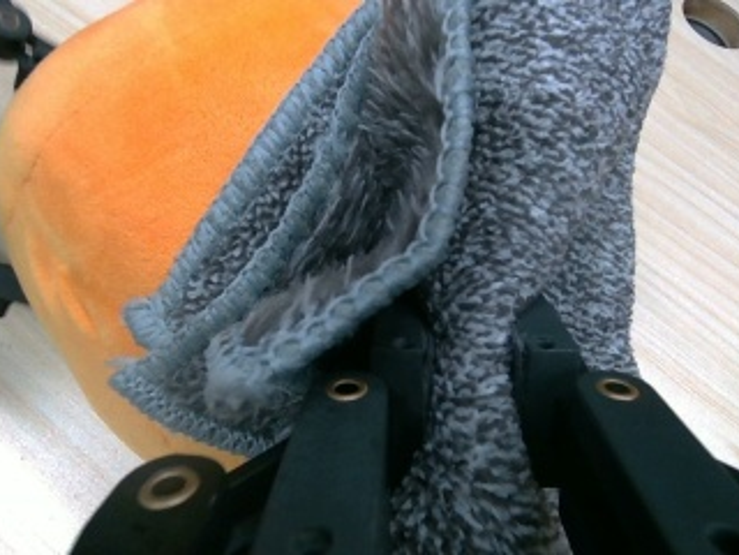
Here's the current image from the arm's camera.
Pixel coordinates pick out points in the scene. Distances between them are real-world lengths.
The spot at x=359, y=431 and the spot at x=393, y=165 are 4.7 cm apart.
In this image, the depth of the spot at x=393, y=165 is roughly 8.9 cm.
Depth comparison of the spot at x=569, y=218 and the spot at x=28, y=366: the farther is the spot at x=28, y=366.
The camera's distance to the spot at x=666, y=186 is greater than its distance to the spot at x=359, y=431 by 18.2 cm.
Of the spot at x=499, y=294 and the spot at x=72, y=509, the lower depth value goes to the spot at x=499, y=294.
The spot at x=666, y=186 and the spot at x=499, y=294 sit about 21.4 cm from each other.
